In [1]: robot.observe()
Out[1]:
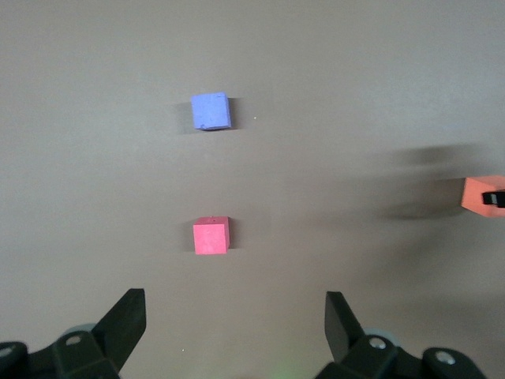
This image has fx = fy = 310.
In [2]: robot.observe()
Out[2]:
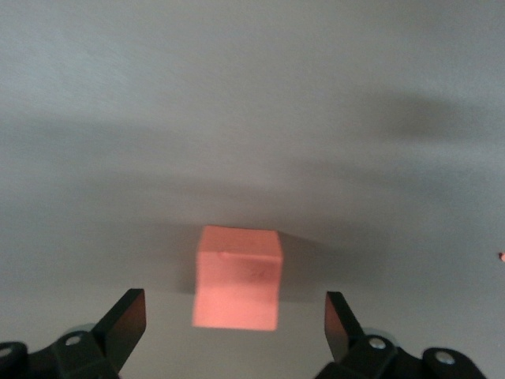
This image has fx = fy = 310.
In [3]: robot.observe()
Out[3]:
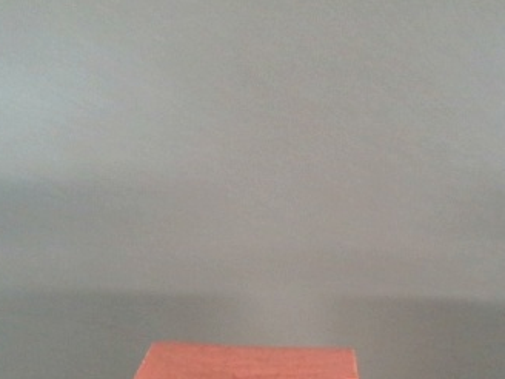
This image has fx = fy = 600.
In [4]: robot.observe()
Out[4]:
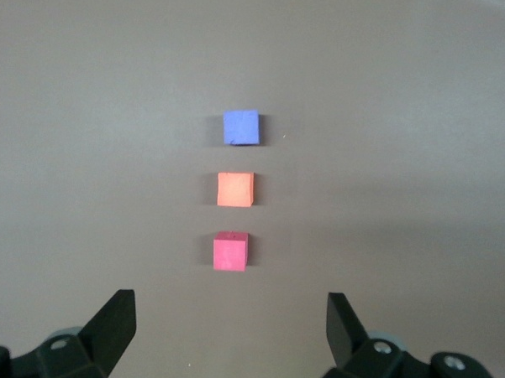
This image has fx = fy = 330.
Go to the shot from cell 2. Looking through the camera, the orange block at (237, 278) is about 22.2 centimetres away.
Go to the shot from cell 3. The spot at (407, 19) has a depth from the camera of 30.5 centimetres.
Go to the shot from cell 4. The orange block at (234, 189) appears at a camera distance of 60.0 centimetres.
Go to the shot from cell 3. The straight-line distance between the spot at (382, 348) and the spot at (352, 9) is 17.7 centimetres.
